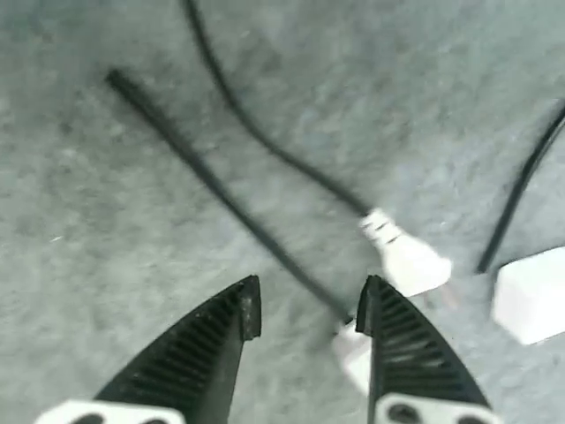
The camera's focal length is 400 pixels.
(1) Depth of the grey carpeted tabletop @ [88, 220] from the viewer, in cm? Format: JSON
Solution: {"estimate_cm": 15.9}
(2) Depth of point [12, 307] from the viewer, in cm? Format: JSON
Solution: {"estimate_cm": 16.6}
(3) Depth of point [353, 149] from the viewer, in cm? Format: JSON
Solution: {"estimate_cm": 17.9}
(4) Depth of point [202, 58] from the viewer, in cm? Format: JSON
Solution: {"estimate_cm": 14.2}
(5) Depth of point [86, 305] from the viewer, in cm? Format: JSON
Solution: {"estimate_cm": 17.5}
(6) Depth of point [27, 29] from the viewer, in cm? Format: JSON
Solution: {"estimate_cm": 12.6}
